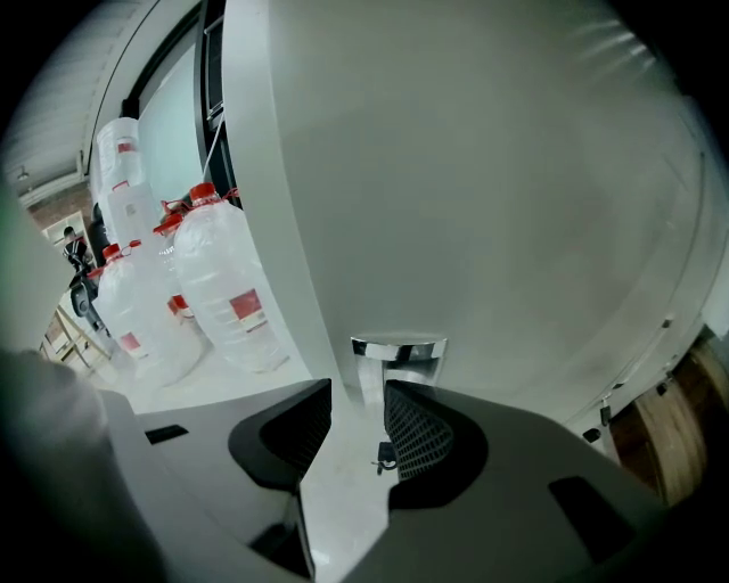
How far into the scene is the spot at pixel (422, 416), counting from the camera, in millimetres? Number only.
67
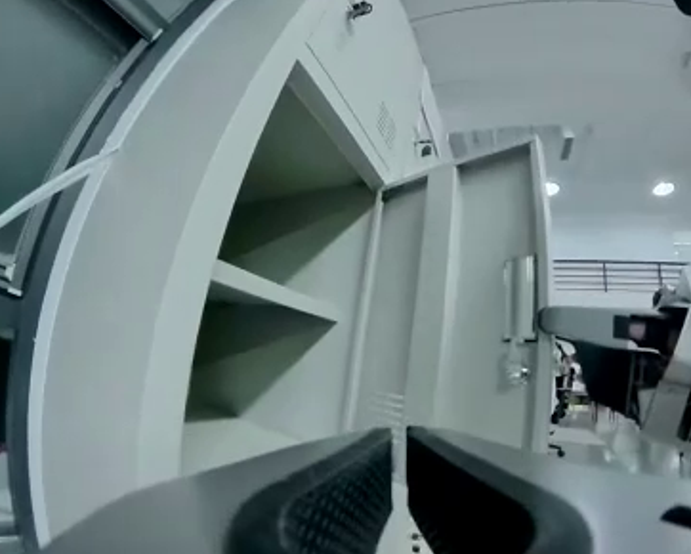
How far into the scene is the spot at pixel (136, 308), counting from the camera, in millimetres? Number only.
190
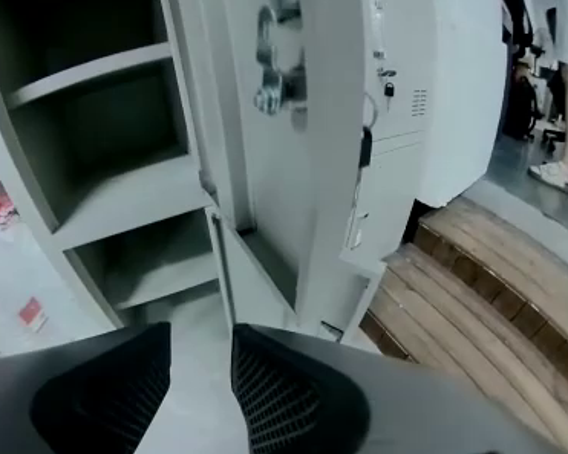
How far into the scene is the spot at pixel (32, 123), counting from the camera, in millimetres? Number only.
212
